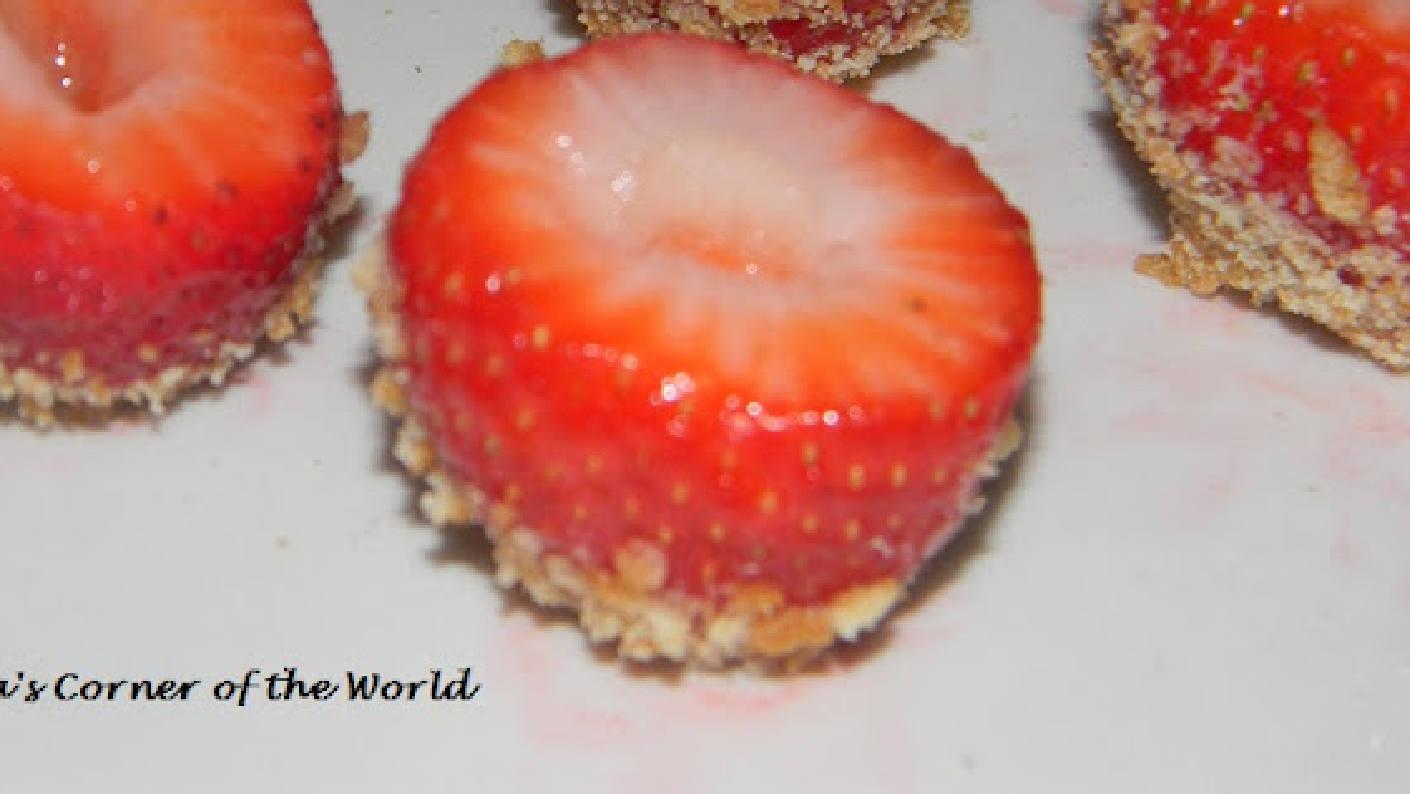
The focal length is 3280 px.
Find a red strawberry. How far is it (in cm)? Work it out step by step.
Position in the image: (699, 345)
Endpoints: (398, 204), (986, 476)
Span in the image = sqrt((986 - 398)^2 + (476 - 204)^2) = 648 px
Physical span ≈ 3.5 cm
Depth = focal length * physical span / span in the image = 3280 * 3.5 / 648 = 17.7 cm
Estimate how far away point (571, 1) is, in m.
0.223
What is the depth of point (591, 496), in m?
0.175
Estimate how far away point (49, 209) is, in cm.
17.8
